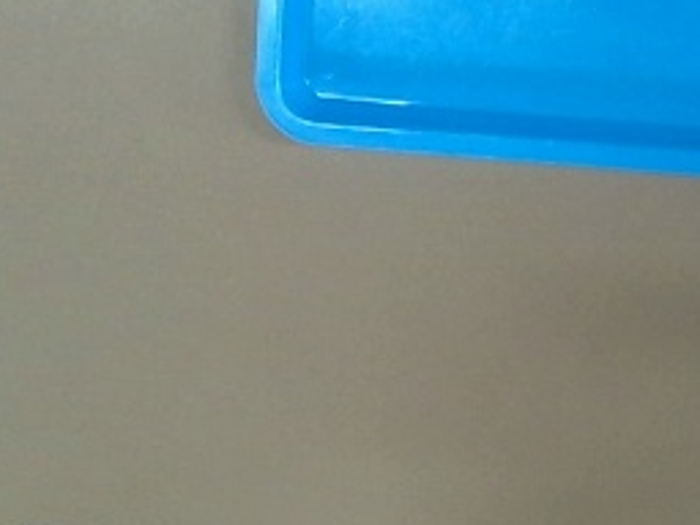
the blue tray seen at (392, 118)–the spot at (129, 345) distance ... 22.2 centimeters
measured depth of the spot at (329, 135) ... 60.8 centimeters
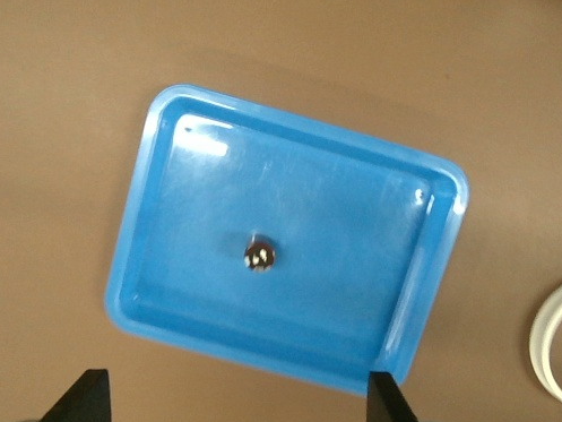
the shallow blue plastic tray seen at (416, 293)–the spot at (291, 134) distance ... 21.7 centimeters
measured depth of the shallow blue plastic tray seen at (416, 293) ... 47.3 centimeters
